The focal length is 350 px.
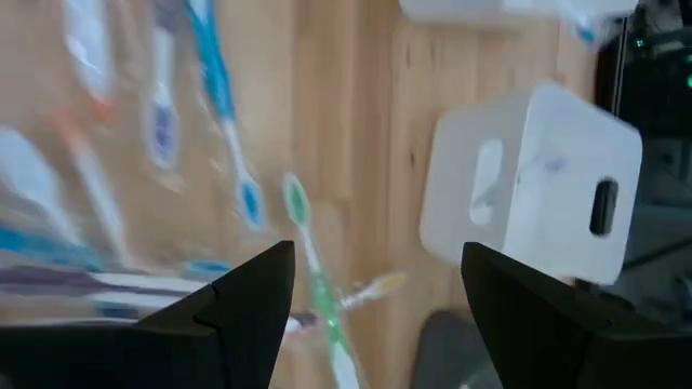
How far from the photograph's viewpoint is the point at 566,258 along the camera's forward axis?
0.346m

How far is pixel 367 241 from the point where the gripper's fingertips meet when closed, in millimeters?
151

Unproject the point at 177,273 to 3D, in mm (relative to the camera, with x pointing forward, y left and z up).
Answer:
(181, 87, -40)

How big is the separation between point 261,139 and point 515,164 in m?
0.155

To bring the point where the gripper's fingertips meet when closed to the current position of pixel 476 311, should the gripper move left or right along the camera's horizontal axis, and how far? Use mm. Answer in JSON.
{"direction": "right", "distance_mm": 25}

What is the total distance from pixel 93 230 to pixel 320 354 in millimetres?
163

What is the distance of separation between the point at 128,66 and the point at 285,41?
86 mm

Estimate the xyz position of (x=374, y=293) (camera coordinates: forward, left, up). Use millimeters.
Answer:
(264, -22, -73)

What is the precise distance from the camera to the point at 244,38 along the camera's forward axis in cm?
19.6

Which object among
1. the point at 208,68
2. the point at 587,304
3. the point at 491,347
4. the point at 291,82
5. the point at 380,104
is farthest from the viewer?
the point at 380,104

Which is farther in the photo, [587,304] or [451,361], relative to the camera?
[451,361]

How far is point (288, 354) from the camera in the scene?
0.762 feet

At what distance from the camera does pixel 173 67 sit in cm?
17.5

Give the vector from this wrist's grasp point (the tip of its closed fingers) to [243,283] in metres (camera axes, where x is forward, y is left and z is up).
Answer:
(-0.034, 0.032, 0.000)

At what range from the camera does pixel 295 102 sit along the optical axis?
0.711ft

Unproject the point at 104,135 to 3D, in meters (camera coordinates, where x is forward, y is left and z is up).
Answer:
(0.163, 0.113, 0.028)

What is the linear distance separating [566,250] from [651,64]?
111.30 inches

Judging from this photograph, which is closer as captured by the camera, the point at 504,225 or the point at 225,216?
the point at 225,216

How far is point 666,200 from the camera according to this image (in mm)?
2728

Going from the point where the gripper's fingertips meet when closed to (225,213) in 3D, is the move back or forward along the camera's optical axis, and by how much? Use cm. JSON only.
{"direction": "forward", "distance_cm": 8.7}

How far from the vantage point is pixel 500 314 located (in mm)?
85

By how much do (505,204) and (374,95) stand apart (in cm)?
11.4

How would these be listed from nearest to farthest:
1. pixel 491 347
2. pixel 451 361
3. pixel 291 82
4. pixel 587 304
pixel 587 304, pixel 491 347, pixel 291 82, pixel 451 361

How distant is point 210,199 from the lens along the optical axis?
192 mm

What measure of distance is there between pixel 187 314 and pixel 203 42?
0.529 ft

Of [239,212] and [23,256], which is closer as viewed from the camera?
[23,256]

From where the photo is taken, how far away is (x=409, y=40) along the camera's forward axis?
0.855ft
